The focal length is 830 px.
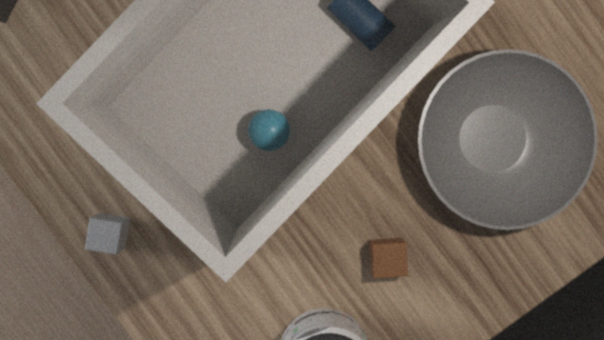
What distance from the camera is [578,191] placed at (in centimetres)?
75.6

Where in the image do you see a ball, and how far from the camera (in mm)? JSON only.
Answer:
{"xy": [269, 130], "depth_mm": 763}

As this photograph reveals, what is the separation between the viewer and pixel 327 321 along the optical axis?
757 millimetres

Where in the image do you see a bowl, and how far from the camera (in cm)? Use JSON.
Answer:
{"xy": [508, 139], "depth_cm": 80.7}

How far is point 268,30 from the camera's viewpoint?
0.797m

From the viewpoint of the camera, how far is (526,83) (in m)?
0.789

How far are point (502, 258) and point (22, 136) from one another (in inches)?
19.08

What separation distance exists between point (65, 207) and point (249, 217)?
0.591ft

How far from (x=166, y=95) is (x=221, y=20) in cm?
9.0

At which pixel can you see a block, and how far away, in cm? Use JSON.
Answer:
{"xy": [107, 233], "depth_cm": 76.7}

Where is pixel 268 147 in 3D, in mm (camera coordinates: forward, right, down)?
(772, -32, -21)

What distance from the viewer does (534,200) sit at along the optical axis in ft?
2.582

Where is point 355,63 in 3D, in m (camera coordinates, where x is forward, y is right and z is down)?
(0.800, 0.052, -0.104)

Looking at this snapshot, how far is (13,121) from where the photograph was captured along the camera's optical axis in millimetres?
800

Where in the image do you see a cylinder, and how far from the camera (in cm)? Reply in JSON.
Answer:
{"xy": [360, 16], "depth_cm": 76.5}

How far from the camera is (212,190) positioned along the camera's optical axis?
2.641ft

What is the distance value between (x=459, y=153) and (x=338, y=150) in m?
0.210

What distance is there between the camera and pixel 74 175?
804 mm
